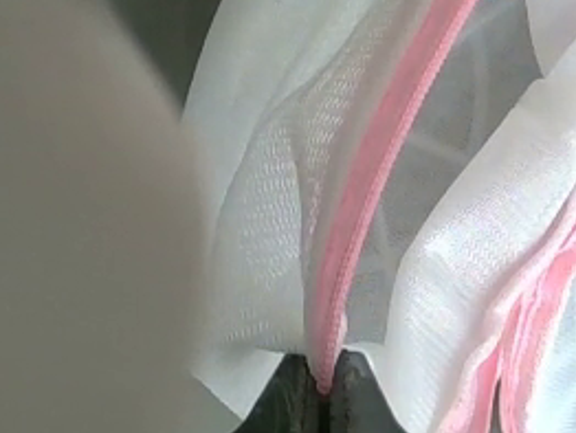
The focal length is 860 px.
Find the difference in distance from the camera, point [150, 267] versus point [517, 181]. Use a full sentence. The front-to-back separation from point [517, 181] back to point [150, 267] is 0.038m.
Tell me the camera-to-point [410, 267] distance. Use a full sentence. Relative to the camera, point [410, 267] sits at a depth of 0.186m.
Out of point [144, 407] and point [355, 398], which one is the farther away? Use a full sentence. Out of point [144, 407] and point [355, 398], the one further from the camera is point [144, 407].
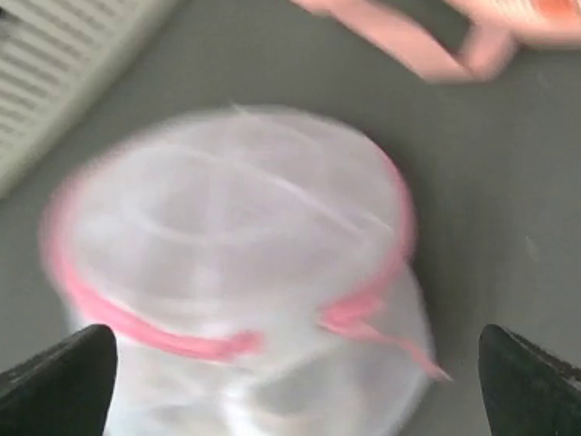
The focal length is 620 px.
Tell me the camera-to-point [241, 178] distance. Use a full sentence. Relative to the camera, point [241, 178] sits at a depth of 0.276m.
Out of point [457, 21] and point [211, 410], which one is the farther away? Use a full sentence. Out of point [457, 21] and point [211, 410], the one further from the camera is point [457, 21].
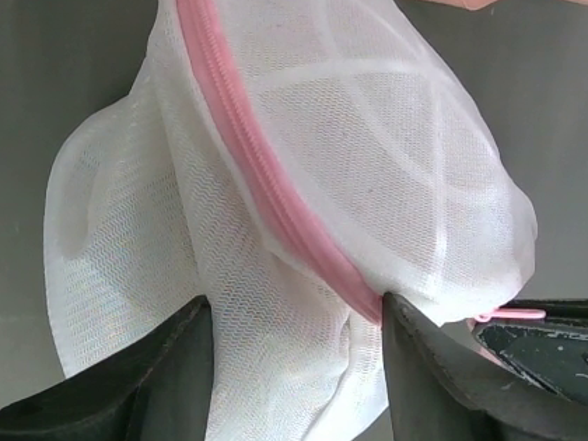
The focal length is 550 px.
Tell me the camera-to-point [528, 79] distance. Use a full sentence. Relative to the camera, point [528, 79] sits at a depth of 0.301m.
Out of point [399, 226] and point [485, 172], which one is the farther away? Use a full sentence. Out of point [399, 226] and point [485, 172], the one further from the camera is point [485, 172].
